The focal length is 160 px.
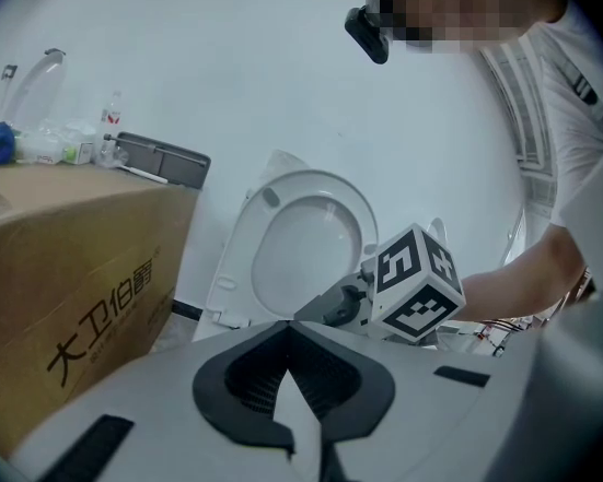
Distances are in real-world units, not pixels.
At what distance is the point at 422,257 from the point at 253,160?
586 millimetres

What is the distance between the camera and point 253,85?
450 mm

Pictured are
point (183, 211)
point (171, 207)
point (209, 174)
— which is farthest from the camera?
point (209, 174)

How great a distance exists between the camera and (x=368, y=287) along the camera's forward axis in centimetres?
20.2

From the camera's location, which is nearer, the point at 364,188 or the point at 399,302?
the point at 399,302

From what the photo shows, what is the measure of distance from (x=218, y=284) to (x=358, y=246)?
0.331 meters

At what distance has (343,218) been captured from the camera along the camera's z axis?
372mm

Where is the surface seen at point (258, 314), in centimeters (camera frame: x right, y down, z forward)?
(-10.1, 17.8, 37.3)

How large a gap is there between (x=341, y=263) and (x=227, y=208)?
0.452 metres

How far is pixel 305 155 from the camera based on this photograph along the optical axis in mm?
582

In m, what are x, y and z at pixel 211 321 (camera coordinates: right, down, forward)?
(-0.216, 0.201, 0.348)

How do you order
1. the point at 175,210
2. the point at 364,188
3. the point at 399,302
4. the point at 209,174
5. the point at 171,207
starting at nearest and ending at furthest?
1. the point at 399,302
2. the point at 171,207
3. the point at 175,210
4. the point at 209,174
5. the point at 364,188

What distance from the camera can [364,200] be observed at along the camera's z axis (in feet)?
1.218

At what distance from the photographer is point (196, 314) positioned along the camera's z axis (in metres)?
0.682

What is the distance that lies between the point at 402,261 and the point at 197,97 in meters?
0.750

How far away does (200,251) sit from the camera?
0.601m

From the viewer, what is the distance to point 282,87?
47.9 centimetres

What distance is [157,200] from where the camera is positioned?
0.272m

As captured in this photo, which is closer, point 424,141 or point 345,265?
point 345,265

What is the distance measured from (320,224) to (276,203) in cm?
10.9

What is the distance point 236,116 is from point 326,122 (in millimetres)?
337

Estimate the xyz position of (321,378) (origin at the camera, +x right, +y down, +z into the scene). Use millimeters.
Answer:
(12, 74, 74)

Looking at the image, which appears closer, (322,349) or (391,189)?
(322,349)
